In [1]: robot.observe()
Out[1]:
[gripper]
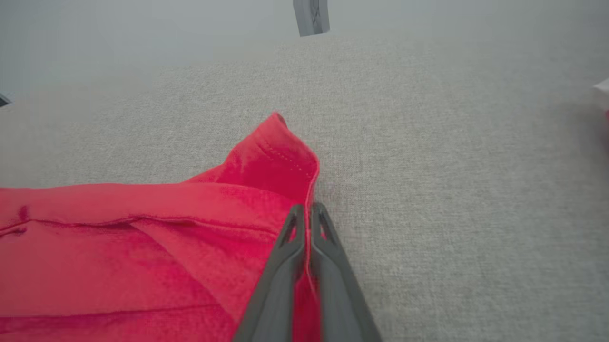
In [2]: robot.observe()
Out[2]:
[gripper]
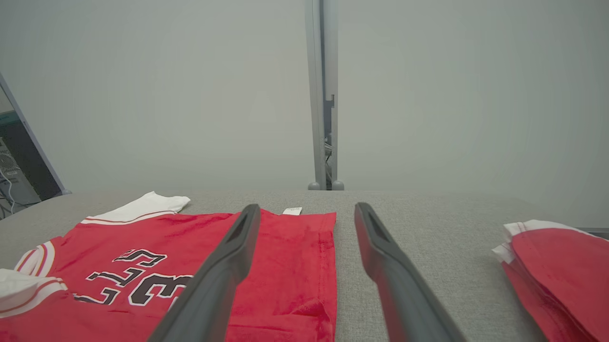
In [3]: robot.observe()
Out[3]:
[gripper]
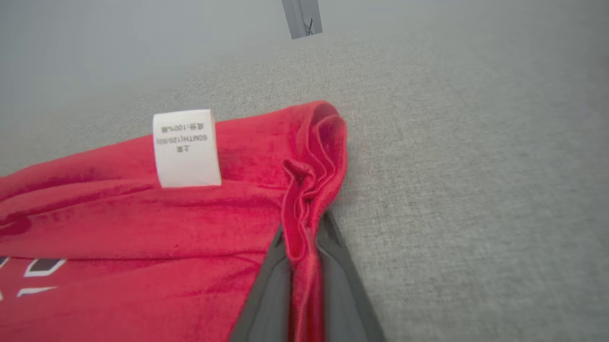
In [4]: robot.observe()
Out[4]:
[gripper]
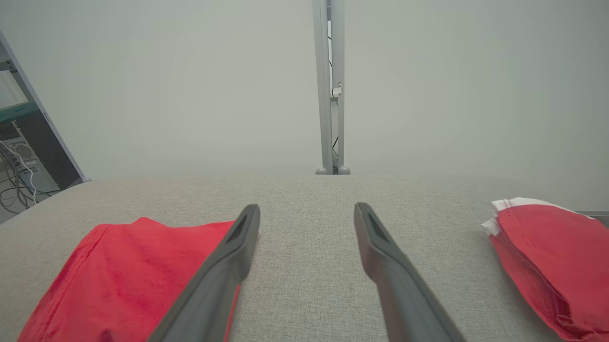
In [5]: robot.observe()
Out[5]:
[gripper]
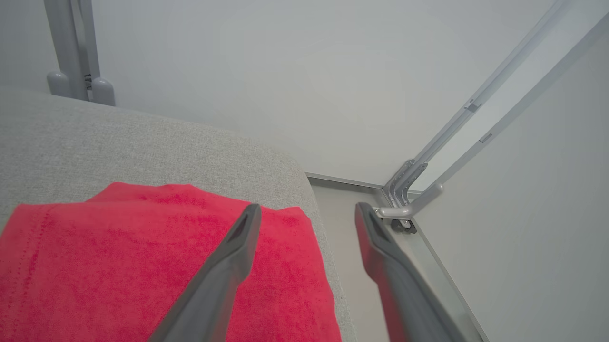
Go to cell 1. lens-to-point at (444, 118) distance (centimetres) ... 15.3
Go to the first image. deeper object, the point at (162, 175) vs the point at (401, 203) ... point at (162, 175)
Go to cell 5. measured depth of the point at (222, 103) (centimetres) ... 58.9
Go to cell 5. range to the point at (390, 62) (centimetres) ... 59.6
